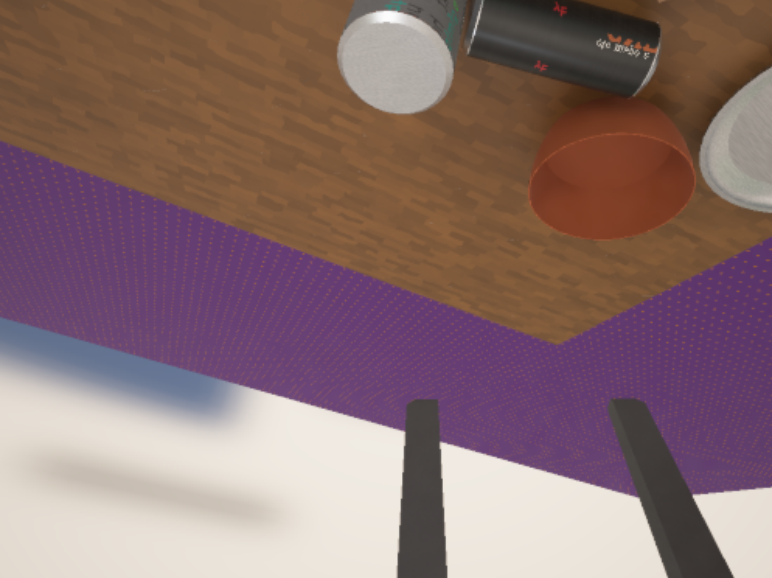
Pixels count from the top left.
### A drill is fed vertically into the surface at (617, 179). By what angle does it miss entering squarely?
2°

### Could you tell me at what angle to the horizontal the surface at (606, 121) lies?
83°

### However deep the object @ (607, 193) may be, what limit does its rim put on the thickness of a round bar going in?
136 mm

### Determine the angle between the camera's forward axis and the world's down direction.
61°

